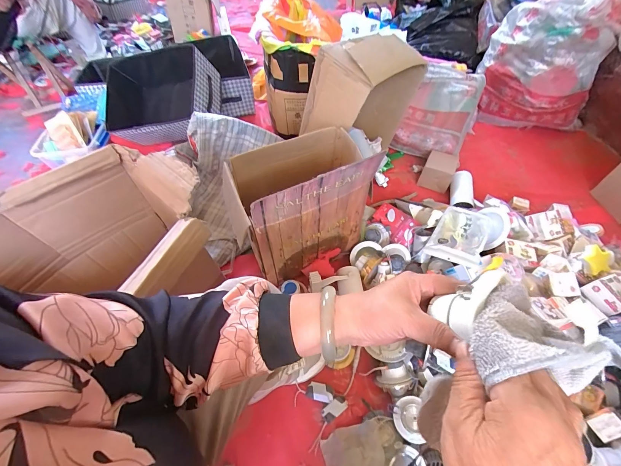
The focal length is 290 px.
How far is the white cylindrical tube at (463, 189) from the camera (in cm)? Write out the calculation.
Edges: (460, 170), (462, 207)
Real span ≈ 13.5 cm
Span in the image = √((462 − 460)² + (207 − 170)²) = 37 px
Depth = focal length × real span / span in the image = 290 × 13.5 / 37 = 105.8 cm
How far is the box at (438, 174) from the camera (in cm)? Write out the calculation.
Edges: (446, 153), (430, 190)
Real span ≈ 15.4 cm
Span in the image = √((446 − 430)² + (190 − 153)²) = 40 px
Depth = focal length × real span / span in the image = 290 × 15.4 / 40 = 111.7 cm
